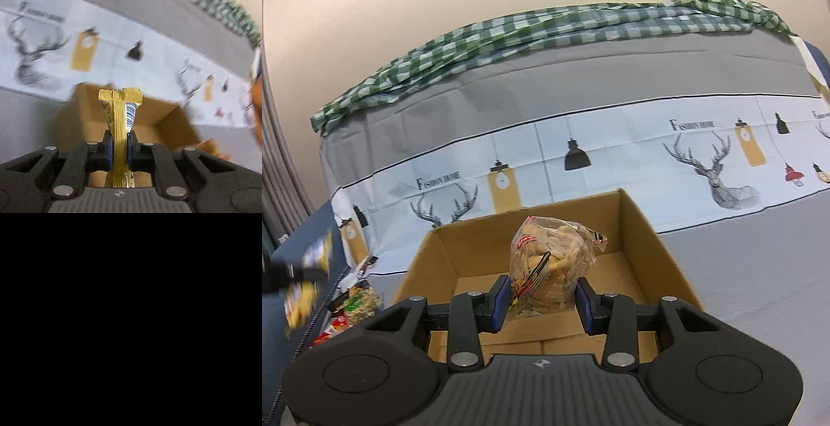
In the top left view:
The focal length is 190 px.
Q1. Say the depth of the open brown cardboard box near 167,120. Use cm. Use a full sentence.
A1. The open brown cardboard box near 167,120 has a depth from the camera of 51 cm.

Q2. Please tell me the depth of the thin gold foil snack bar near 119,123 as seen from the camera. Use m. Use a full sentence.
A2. Seen from the camera, the thin gold foil snack bar near 119,123 lies at a depth of 0.14 m.

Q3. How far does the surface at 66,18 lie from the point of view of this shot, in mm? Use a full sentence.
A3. Relative to the camera, the surface at 66,18 sits at a depth of 454 mm.

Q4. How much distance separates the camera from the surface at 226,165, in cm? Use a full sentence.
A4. Seen from the camera, the surface at 226,165 lies at a depth of 8 cm.

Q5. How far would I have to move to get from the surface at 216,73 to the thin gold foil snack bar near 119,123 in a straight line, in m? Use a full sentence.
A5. Between the surface at 216,73 and the thin gold foil snack bar near 119,123, the distance is 0.89 m.

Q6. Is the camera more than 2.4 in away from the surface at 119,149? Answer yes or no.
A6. Yes

